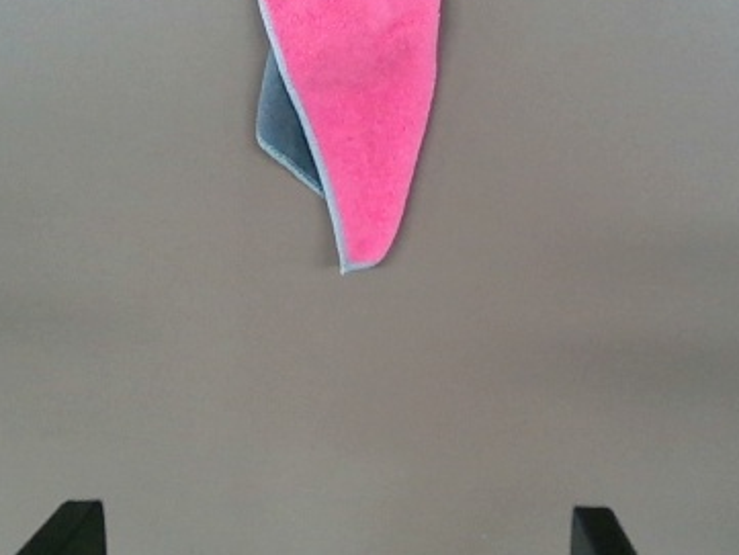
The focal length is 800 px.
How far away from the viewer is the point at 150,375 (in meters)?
0.634

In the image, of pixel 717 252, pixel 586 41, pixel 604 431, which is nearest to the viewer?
pixel 586 41

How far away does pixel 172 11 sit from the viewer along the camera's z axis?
550 millimetres

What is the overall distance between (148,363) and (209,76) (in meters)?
0.229

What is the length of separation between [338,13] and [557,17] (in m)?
0.152

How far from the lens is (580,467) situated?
0.637 m

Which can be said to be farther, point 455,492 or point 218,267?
point 455,492

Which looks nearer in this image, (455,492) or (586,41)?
(586,41)

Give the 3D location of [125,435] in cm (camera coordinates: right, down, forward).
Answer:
(-19.5, 12.6, 65.0)

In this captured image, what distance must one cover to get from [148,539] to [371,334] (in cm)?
26.4

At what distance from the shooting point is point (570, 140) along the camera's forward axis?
0.560 meters

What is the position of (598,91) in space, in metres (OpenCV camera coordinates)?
(0.162, -0.132, 0.549)

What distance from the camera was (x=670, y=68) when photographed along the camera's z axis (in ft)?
1.775

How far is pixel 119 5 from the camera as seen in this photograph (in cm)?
55.0

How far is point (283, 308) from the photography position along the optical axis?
0.610 meters

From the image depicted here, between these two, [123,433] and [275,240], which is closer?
[275,240]

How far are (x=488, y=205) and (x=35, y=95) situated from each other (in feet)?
1.107

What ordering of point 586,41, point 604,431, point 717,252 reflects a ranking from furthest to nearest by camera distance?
1. point 604,431
2. point 717,252
3. point 586,41

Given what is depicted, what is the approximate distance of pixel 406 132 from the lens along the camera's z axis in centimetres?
56.1

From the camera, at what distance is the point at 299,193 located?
1.915ft

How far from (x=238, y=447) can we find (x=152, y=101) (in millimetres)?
279

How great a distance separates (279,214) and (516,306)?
191 millimetres

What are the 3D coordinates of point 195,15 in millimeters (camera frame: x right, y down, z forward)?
(-122, -184, 550)
